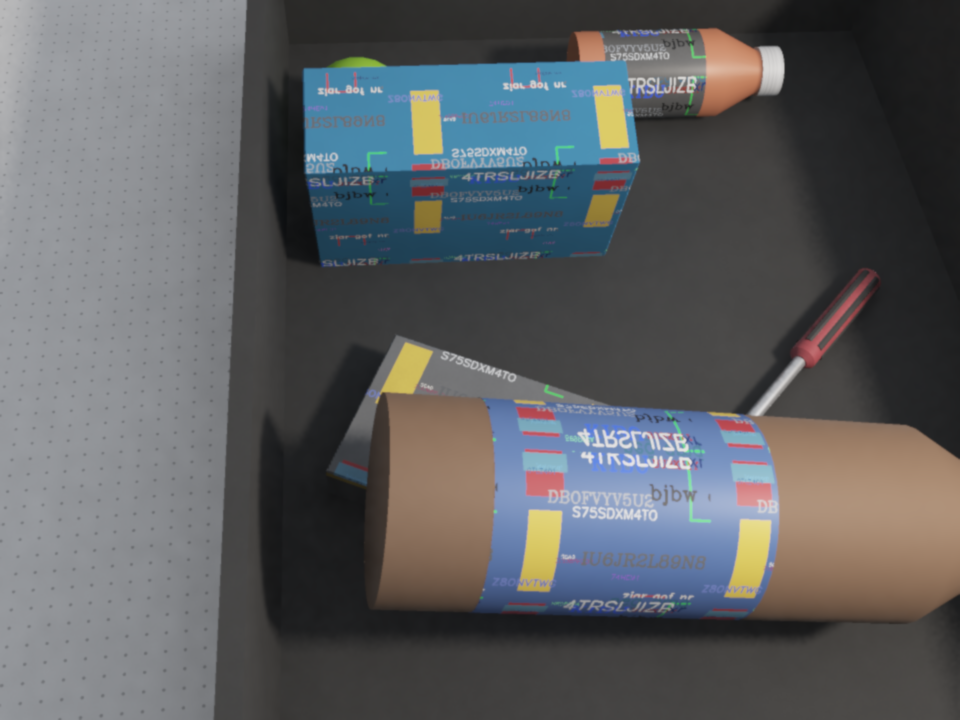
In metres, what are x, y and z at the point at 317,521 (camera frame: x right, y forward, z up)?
(-0.079, 0.554, -0.079)

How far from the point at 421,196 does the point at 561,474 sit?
0.647 ft

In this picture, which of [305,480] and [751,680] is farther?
[305,480]

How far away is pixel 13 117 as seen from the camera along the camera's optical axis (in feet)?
2.300

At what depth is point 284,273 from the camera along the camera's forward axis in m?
0.628

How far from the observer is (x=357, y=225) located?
0.597m

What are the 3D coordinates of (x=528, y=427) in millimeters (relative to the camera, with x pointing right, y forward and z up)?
(19, 445, -27)

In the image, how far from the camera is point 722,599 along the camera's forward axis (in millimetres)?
456

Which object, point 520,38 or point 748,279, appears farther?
point 520,38

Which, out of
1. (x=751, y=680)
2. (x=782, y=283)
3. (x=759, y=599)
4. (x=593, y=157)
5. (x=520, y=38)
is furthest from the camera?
(x=520, y=38)

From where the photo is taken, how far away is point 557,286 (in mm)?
641

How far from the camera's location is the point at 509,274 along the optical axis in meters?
0.644

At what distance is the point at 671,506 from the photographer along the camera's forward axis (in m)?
0.440

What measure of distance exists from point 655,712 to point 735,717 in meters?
0.036

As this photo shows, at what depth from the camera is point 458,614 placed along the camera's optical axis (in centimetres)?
53.0

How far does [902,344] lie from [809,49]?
0.793 feet

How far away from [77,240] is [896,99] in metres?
0.505

